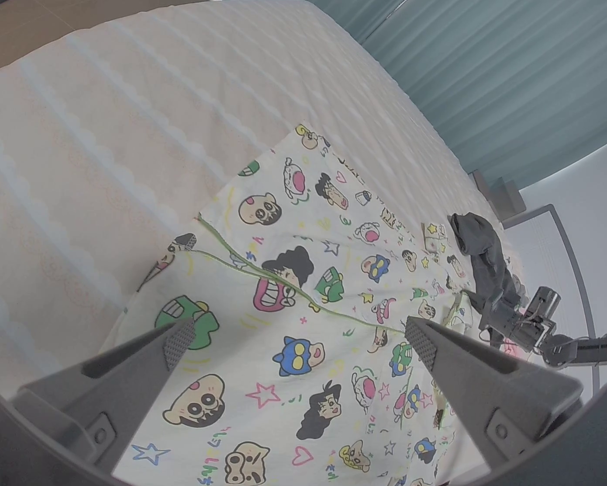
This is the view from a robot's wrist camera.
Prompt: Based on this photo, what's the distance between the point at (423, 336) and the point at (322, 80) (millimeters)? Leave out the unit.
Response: 550

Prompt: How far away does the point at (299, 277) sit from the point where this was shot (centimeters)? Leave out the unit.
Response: 24.5

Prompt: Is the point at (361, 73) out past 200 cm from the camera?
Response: No.

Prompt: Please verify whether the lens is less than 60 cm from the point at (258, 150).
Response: Yes.

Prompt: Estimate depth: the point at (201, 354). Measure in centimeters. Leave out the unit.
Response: 15.6

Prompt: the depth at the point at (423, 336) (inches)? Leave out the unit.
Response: 3.3

